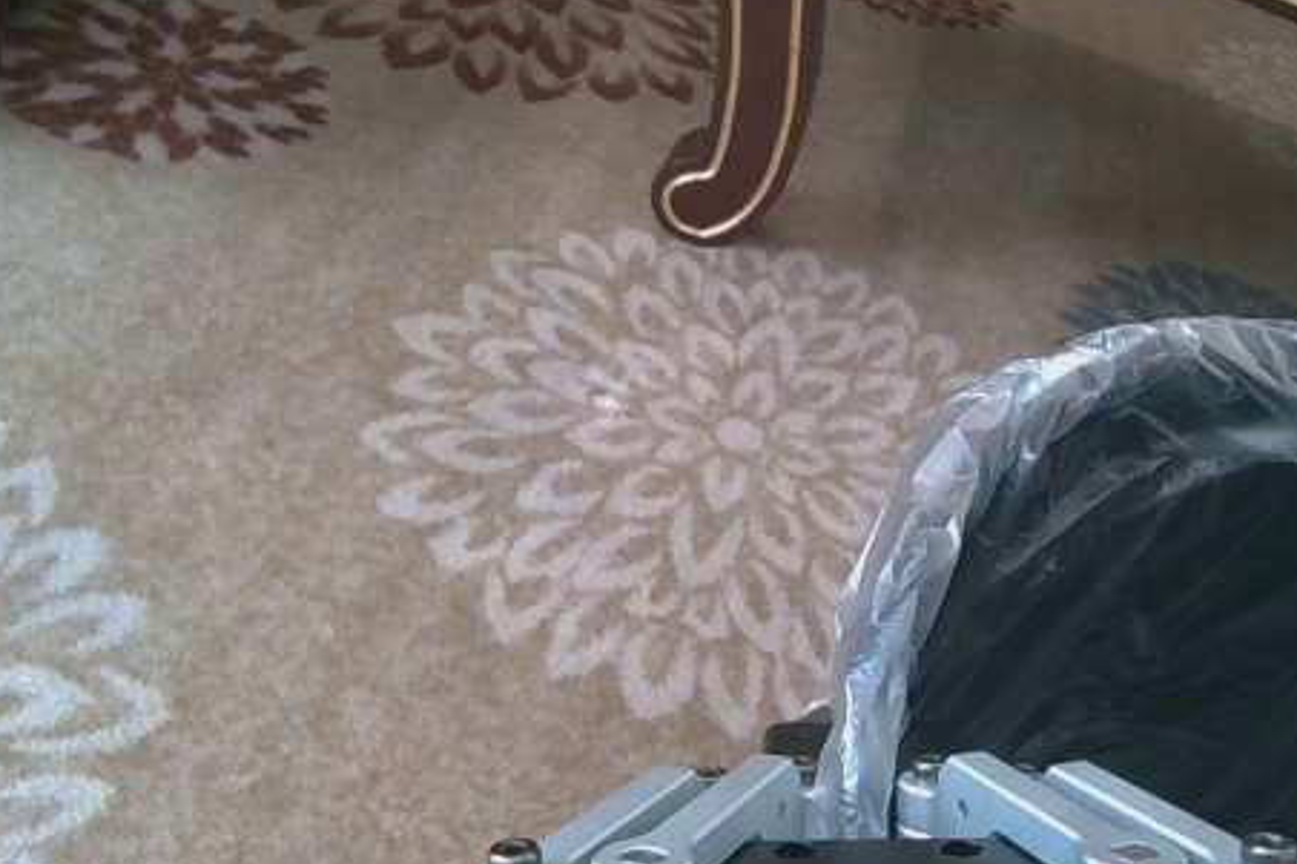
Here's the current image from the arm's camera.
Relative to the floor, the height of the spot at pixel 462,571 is 0.0 centimeters.
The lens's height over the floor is 51.5 centimeters.
